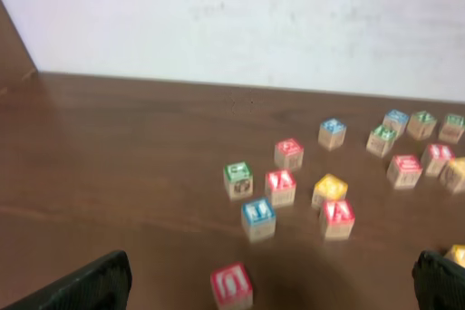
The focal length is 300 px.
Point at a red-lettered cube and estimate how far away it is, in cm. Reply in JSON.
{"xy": [228, 279], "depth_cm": 26.1}
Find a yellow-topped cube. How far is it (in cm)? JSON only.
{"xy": [332, 187], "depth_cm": 35.0}
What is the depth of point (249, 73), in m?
0.577
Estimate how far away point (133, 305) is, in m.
0.270
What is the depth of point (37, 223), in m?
0.332
